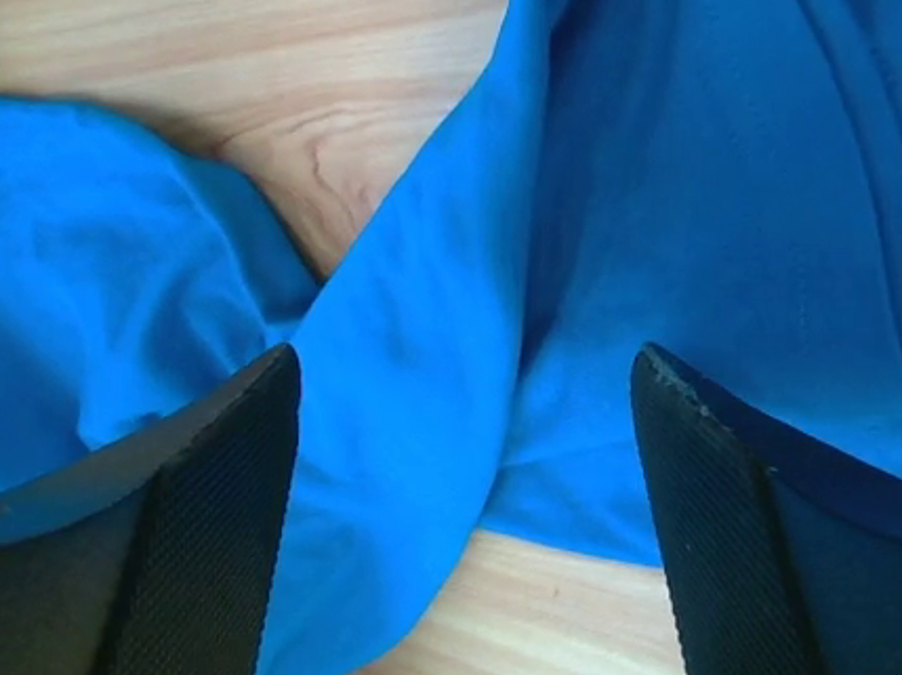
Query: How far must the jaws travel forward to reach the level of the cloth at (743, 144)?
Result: Around 2.7 centimetres to go.
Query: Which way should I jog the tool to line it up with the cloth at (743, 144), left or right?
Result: Confirmed: right.
